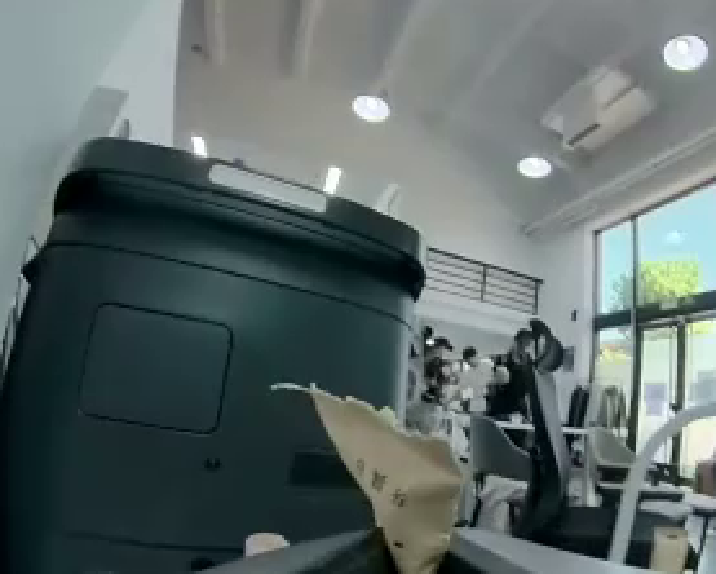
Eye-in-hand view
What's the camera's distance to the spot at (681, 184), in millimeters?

4403 mm.

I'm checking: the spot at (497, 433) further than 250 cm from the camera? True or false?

False.

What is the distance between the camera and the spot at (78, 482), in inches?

13.4 in.

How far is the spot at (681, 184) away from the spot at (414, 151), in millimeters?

4043 mm.

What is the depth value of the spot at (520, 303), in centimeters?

671.0 cm.

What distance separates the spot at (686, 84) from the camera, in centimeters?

377.1 cm.

